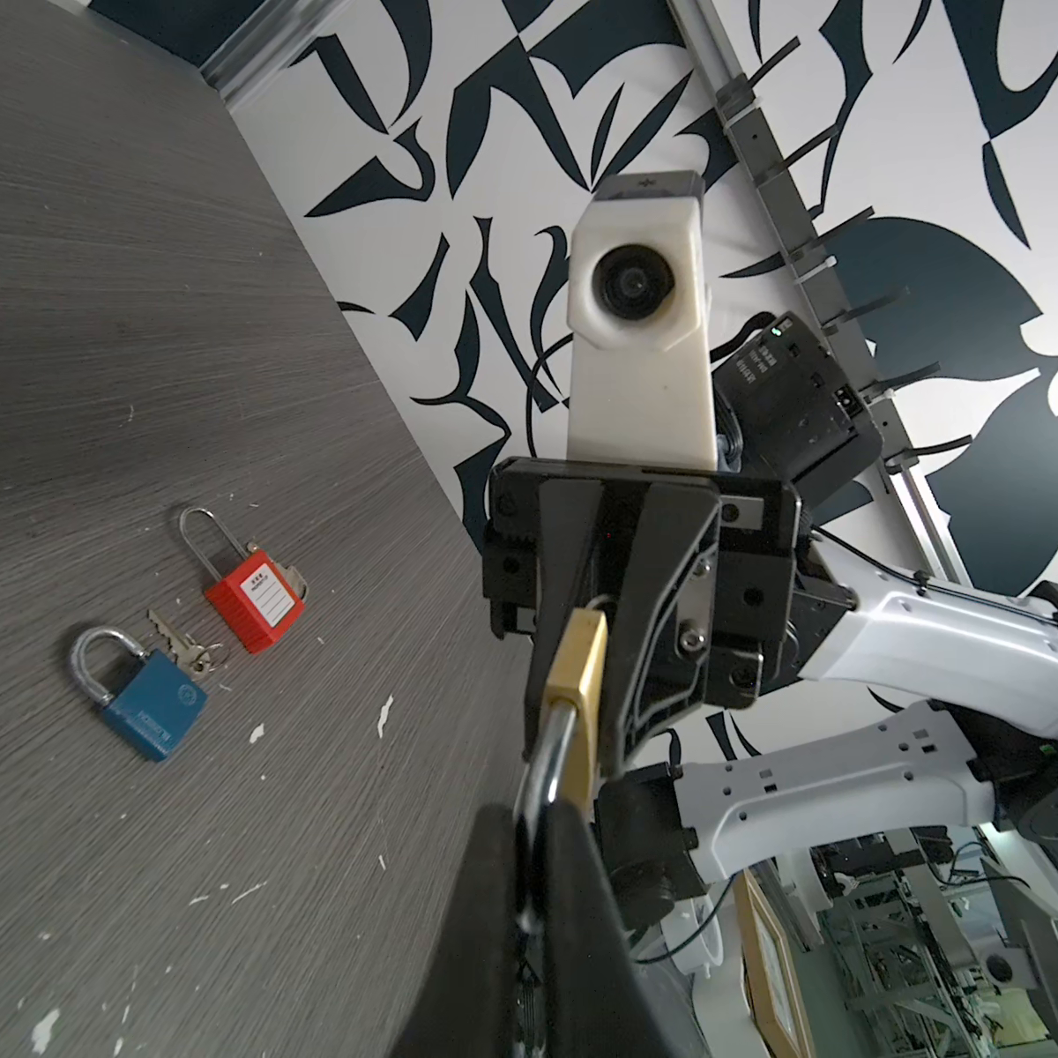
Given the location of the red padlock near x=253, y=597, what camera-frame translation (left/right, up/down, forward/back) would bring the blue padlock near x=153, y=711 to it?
right: 0.5 in / up: 1.5 in / forward: 2.8 in
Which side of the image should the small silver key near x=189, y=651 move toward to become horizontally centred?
right
